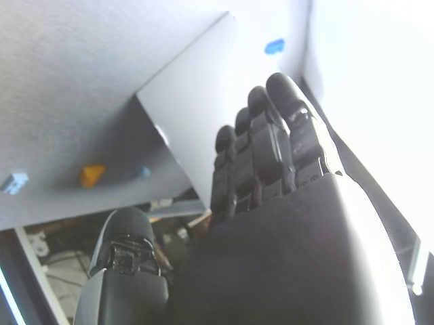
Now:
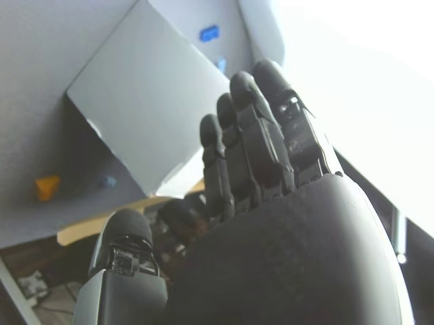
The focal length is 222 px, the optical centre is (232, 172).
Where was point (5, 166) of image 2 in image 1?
[62, 154]
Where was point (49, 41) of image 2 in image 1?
[136, 46]
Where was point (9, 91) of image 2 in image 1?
[86, 89]
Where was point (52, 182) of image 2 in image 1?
[99, 170]
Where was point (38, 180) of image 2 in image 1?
[86, 168]
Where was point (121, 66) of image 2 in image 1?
[198, 79]
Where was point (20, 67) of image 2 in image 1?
[102, 68]
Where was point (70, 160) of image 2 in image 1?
[118, 153]
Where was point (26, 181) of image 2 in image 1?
[75, 168]
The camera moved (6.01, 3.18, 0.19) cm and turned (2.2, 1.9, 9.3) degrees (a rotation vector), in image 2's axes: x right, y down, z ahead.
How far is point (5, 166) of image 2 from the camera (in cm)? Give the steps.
Match in image 1: (62, 154)
Lens distortion: too large to triangulate
Depth by eye ≈ 27.5 cm
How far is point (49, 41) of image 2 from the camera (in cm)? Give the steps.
Match in image 1: (136, 46)
Lens distortion: small
With the camera's turn undone = (136, 46) rotated by (-2.2, -1.9, -9.3) degrees = (111, 73)
Shift in x = 111 − 49 = 62 px
Pixels from centre = 111 − 232 = -121 px
Depth = (focal length × move right − pixels from centre × move ahead) / shift = (222 × 6.01 − (-121) × 0.19) / 62 = (1334.22 − (-22.99)) / 62 = 1357.21 / 62 = 21.9 cm
